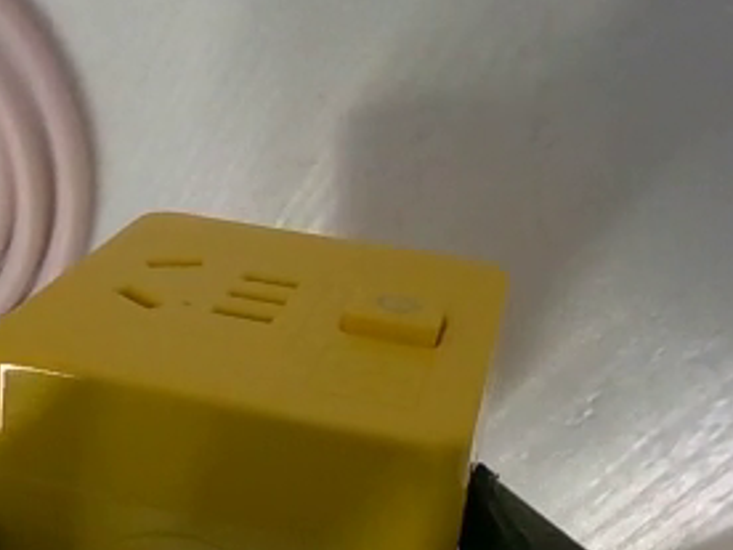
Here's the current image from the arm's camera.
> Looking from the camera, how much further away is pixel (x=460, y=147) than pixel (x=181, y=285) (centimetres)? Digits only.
6.1
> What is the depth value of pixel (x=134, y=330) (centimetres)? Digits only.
12.3
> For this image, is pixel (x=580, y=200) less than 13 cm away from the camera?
no
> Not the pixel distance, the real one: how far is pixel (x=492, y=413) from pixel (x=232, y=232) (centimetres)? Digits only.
7.6
